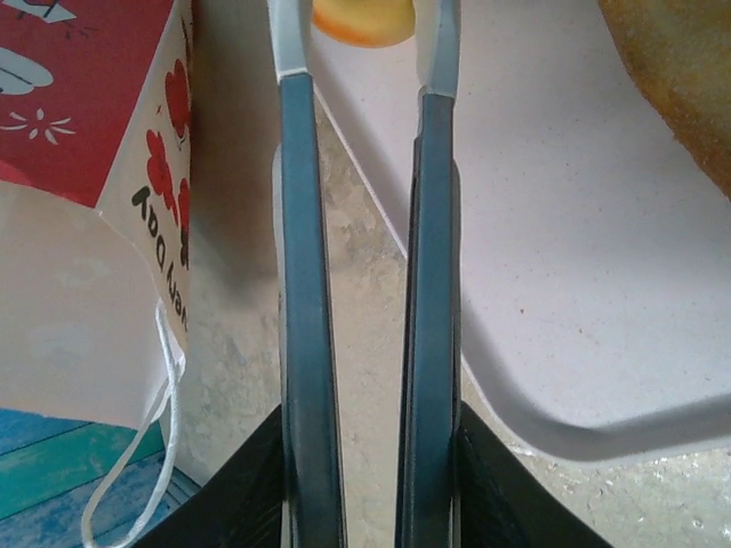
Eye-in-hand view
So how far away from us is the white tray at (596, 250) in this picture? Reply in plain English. Roughly 14.8 centimeters from the viewpoint.
